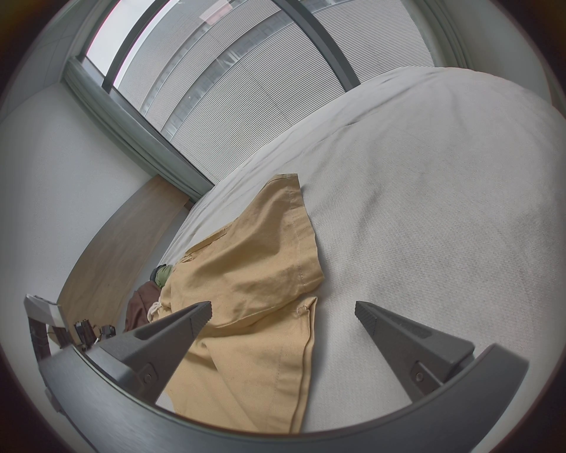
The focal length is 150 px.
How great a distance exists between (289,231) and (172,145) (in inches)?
59.28

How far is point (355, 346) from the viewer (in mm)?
86

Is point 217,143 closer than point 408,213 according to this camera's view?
No

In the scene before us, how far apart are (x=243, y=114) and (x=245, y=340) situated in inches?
50.00

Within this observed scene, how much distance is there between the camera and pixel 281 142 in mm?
669

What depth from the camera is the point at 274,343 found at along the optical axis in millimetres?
110

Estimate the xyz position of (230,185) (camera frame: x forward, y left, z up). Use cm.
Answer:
(75.9, 27.2, 21.2)

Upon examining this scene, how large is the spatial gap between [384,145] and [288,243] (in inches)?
8.58

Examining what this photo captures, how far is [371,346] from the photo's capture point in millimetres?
80

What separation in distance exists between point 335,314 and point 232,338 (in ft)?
0.353

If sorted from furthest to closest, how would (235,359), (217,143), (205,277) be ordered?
(217,143) > (205,277) > (235,359)

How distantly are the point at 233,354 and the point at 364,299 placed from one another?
0.130m

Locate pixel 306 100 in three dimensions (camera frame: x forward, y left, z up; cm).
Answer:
(87.9, -17.1, 88.6)

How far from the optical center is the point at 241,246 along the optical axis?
19.6 centimetres

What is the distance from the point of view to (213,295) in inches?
6.98

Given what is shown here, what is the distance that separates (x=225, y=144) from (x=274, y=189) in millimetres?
1120

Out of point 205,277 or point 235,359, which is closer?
point 235,359

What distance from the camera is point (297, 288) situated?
0.428ft

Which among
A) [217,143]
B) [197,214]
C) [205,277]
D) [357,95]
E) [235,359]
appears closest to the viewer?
[235,359]

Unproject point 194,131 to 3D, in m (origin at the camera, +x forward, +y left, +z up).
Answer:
(1.014, 0.711, 0.771)

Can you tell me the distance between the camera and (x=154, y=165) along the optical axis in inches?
40.73

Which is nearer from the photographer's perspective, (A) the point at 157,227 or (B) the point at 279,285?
(B) the point at 279,285

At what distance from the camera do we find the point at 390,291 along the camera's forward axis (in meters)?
0.095
